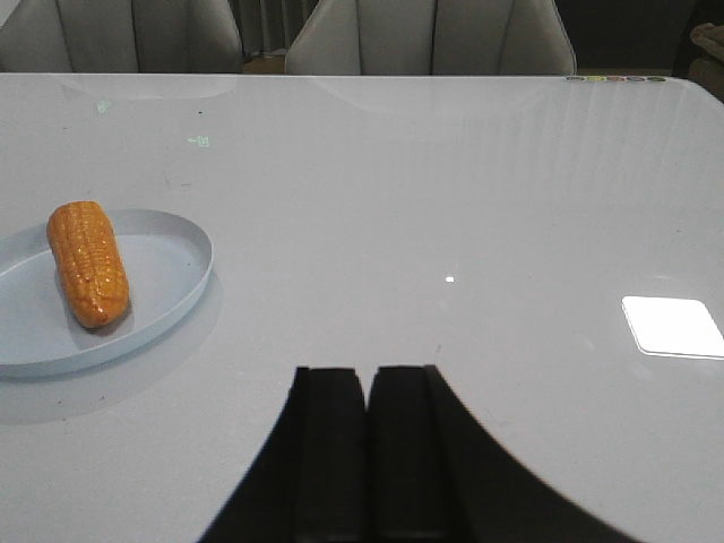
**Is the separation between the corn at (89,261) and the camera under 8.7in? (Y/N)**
N

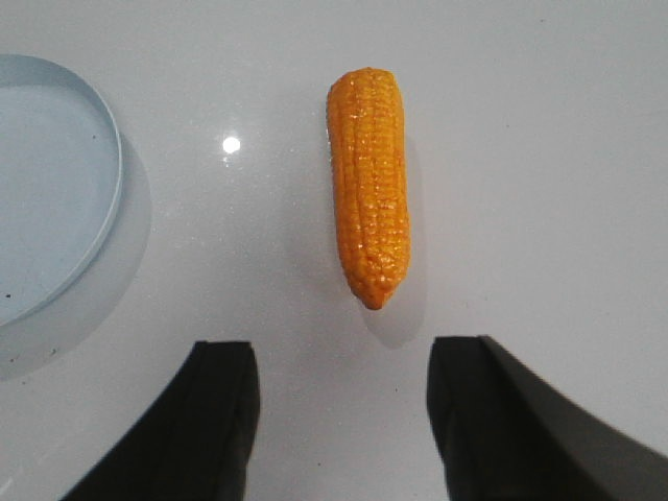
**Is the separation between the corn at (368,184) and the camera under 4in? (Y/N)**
N

